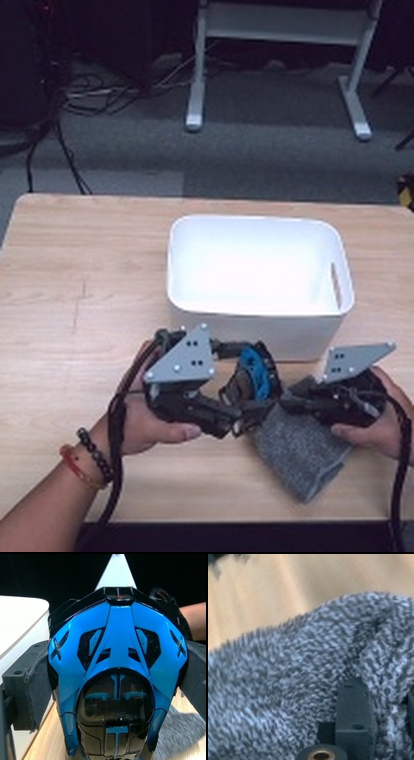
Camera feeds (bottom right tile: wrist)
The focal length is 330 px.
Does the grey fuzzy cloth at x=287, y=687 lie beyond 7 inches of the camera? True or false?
false

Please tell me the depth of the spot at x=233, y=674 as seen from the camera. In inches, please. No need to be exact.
Somewhere near 5 inches.

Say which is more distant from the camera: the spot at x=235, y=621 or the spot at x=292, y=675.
The spot at x=235, y=621 is the more distant one.

